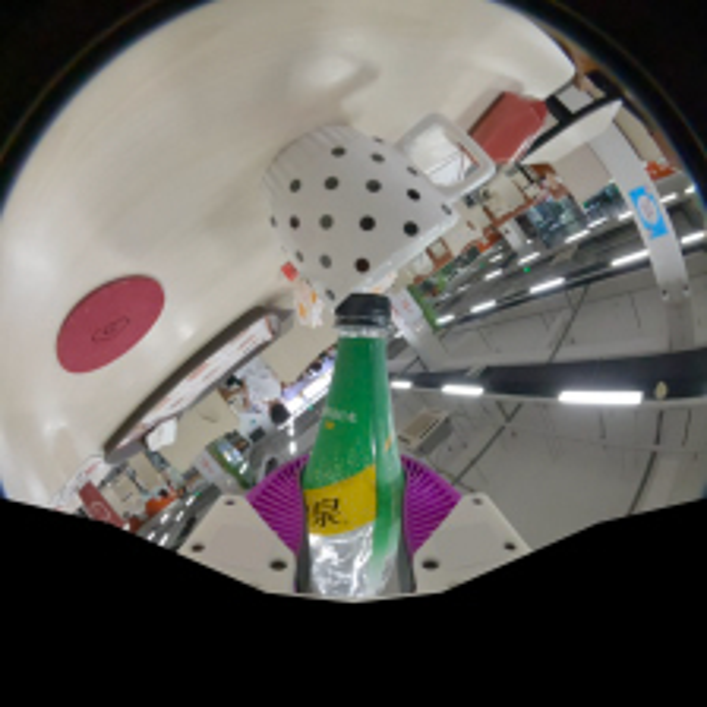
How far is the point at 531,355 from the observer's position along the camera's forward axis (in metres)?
4.496

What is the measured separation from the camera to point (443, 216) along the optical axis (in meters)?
0.105

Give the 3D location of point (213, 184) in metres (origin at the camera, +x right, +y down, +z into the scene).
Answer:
(-0.065, -0.077, 0.096)

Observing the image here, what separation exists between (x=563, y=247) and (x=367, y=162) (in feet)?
26.950

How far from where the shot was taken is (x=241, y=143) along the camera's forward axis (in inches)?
3.27

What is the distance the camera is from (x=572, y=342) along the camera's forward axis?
3.922 m

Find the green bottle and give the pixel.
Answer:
(351, 427)

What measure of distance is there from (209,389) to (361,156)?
594mm

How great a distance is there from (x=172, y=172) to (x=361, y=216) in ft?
0.268

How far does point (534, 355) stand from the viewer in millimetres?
4430

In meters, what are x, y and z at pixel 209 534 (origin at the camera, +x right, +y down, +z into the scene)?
(-0.047, 0.060, 0.065)

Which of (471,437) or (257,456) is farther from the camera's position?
(257,456)

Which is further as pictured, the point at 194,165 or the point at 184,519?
the point at 184,519

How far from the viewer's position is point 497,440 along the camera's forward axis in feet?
12.487

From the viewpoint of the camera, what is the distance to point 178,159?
66 millimetres

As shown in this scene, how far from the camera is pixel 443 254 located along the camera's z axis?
6.106m

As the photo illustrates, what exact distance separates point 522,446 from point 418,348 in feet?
13.123

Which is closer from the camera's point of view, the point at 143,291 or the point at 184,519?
the point at 143,291
